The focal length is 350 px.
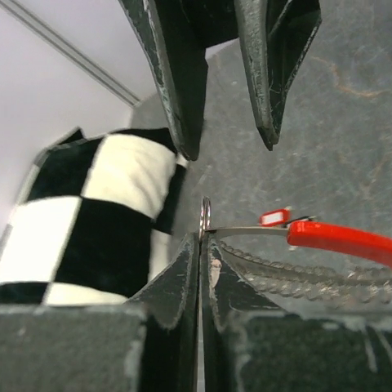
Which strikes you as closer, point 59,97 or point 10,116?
point 10,116

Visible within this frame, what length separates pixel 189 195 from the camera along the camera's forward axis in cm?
68.1

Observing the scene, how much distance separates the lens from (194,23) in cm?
17.5

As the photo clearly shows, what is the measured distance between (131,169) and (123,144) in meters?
0.06

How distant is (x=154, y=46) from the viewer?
13.8cm

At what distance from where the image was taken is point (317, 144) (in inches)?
20.74

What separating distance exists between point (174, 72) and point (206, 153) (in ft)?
1.85

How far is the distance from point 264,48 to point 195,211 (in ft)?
1.74

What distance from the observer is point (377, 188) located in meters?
0.43

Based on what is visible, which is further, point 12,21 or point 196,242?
point 12,21

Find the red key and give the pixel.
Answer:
(274,218)

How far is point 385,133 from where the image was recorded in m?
0.46

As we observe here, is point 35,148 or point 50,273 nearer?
point 50,273

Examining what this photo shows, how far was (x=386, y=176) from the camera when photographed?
1.415ft

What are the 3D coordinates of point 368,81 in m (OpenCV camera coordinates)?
(0.257, -0.170, 0.515)

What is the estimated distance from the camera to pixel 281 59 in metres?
0.14

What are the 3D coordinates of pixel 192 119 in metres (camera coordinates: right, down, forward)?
(-0.001, -0.032, 0.149)

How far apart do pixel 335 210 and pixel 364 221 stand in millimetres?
42
